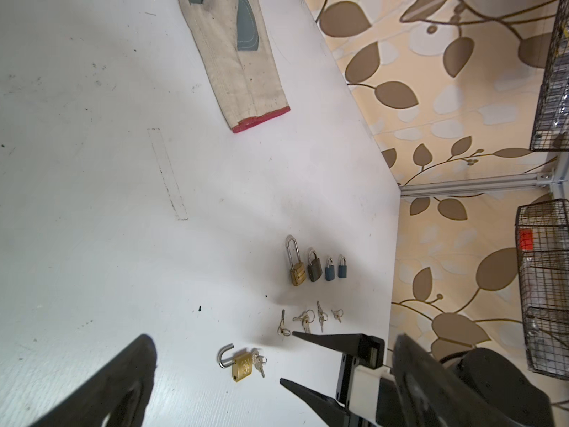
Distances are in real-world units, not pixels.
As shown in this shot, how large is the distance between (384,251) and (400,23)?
548 mm

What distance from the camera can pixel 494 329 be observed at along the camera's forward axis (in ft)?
2.239

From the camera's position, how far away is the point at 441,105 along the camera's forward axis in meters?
0.616

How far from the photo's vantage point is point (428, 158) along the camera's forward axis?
2.602ft

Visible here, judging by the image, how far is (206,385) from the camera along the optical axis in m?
0.264

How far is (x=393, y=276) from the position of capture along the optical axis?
0.812 metres

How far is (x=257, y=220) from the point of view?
1.096 ft

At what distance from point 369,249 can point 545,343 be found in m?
0.391

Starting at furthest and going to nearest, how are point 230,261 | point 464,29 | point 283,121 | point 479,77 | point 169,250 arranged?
1. point 479,77
2. point 464,29
3. point 283,121
4. point 230,261
5. point 169,250

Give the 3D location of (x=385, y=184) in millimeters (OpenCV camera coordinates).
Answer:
(325, -87, 784)

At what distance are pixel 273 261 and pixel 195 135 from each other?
0.637 feet

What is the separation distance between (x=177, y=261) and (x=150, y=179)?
0.268ft

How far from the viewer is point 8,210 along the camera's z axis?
0.153m

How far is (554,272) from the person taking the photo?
1.973 ft

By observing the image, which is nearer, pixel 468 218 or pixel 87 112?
pixel 87 112

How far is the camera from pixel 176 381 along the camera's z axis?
0.783ft

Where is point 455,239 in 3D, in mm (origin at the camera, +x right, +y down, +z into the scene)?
(572, 82, 822)

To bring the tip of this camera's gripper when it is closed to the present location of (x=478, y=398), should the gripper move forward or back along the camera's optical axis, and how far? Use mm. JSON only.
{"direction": "back", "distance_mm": 29}

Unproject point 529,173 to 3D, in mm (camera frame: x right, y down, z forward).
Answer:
(736, -112, 744)

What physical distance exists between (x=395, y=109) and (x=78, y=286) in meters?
0.735

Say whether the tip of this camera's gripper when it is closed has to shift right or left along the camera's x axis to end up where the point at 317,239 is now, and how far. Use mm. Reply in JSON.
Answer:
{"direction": "right", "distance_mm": 67}

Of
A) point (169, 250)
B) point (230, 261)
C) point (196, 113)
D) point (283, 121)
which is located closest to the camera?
point (169, 250)

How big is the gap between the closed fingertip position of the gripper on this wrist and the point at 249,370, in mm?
251

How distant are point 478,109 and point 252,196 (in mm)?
626

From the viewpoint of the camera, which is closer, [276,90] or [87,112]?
[87,112]

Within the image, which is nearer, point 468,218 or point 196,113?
point 196,113

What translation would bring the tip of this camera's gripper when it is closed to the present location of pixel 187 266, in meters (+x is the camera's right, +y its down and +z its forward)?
(-0.100, 0.002, 0.157)
